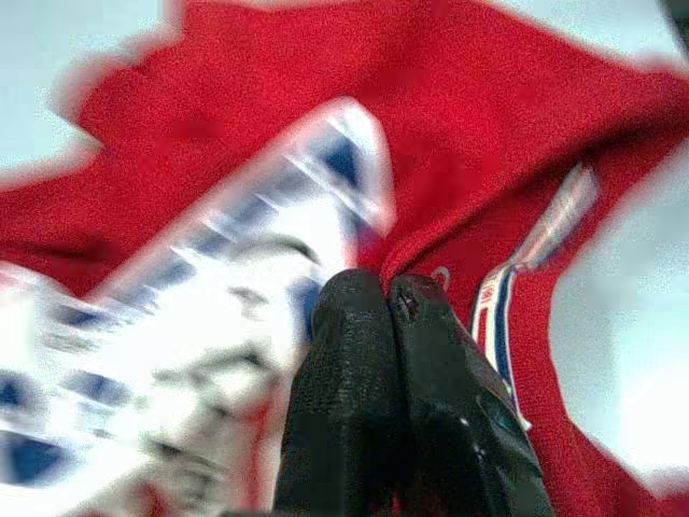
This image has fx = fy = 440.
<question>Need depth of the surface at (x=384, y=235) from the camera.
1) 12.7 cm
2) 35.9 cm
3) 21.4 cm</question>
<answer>1)</answer>
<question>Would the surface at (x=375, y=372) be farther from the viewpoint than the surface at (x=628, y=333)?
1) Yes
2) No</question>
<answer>2)</answer>
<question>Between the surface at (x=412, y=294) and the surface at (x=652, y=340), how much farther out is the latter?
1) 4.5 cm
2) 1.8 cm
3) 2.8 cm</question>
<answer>1)</answer>
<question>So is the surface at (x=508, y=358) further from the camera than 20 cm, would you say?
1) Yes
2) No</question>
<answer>2)</answer>
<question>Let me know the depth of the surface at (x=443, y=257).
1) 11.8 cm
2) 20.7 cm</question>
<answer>1)</answer>
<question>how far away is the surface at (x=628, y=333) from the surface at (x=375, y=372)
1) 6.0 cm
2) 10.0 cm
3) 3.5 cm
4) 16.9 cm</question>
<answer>2)</answer>
